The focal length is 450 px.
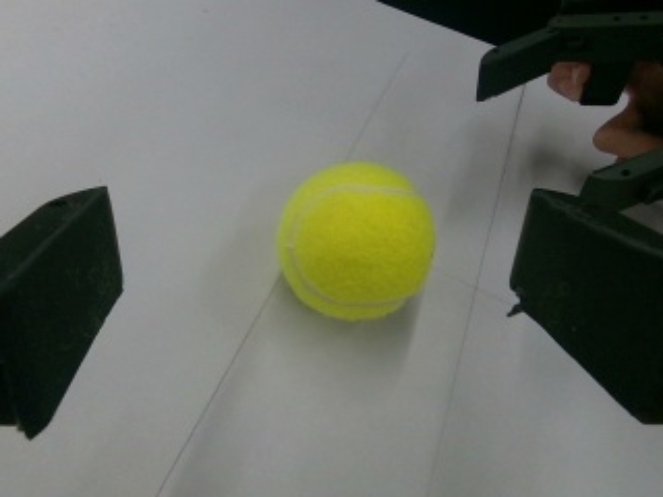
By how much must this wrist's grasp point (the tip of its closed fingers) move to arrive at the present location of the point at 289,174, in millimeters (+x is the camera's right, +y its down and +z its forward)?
(-19, -37, 149)

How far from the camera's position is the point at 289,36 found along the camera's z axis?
1.118 feet

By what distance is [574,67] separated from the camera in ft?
0.778

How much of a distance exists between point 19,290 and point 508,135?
1.076ft

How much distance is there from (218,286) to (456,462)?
0.125 metres

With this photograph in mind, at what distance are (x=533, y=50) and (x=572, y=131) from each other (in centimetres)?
14.6

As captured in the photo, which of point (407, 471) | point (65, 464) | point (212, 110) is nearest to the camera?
point (65, 464)

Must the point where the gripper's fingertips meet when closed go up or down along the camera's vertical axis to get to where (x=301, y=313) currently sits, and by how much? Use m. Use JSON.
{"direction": "down", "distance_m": 0.035}

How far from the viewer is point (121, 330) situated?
181mm

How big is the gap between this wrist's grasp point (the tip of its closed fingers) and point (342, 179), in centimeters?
7.3

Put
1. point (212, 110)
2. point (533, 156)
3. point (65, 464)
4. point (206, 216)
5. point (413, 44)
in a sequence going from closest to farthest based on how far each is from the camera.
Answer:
point (65, 464), point (206, 216), point (212, 110), point (533, 156), point (413, 44)

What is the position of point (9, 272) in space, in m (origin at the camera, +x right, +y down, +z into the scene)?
(-0.047, 0.004, 0.062)

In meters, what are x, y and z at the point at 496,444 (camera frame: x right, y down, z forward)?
(0.069, 0.083, 0.196)

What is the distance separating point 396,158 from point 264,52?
0.127 m

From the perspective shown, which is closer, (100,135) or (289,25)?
(100,135)

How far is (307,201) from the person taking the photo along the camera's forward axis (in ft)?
0.575

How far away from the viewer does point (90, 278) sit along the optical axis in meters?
0.081

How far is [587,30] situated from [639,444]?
0.191 metres

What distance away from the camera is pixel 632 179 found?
0.583 ft

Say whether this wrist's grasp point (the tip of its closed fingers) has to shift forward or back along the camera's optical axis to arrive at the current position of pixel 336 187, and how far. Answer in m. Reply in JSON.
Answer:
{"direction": "forward", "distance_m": 0.065}

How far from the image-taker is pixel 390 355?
20.8cm

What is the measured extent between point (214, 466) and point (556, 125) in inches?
13.00

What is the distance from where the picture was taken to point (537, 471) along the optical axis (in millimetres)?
194

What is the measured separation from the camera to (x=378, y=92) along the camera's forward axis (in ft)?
1.063

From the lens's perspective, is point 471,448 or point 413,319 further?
point 413,319

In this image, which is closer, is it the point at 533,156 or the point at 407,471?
the point at 407,471

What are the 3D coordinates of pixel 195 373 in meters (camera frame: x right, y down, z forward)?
(-0.056, 0.051, 0.179)
